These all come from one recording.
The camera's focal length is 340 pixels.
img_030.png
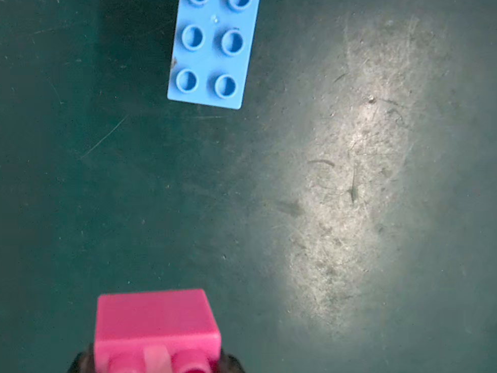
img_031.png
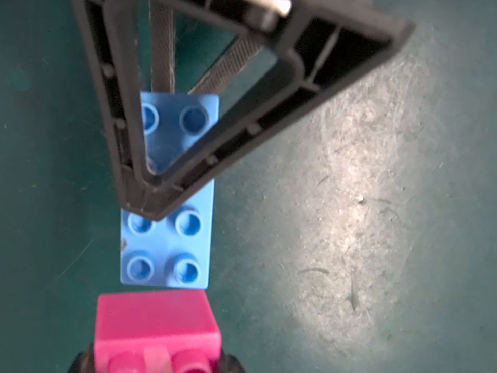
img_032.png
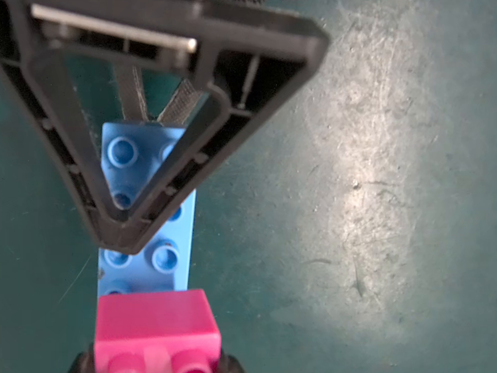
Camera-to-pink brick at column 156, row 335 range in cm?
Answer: Estimated at 7.9 cm.
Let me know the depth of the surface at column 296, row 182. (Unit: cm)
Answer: It's about 19.5 cm away.
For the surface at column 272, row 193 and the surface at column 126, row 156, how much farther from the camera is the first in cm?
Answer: It's 6.8 cm deeper.
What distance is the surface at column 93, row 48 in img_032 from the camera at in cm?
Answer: Close to 5.7 cm.
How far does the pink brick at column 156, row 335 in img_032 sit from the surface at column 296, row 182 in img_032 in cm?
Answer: Around 13.0 cm, point to point.
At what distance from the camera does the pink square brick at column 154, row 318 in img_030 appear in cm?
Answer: Looks like 8.0 cm.
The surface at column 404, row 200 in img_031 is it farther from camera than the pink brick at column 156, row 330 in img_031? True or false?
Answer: True.
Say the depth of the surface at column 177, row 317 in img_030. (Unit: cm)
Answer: Depth: 8.2 cm.
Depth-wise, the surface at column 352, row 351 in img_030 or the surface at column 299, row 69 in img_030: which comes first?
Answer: The surface at column 299, row 69 in img_030, I think.
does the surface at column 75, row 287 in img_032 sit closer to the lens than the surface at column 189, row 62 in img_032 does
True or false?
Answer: False.
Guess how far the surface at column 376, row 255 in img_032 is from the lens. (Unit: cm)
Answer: I'd estimate 21.3 cm.
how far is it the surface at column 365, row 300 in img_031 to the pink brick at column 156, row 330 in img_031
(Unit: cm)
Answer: Looks like 16.9 cm.
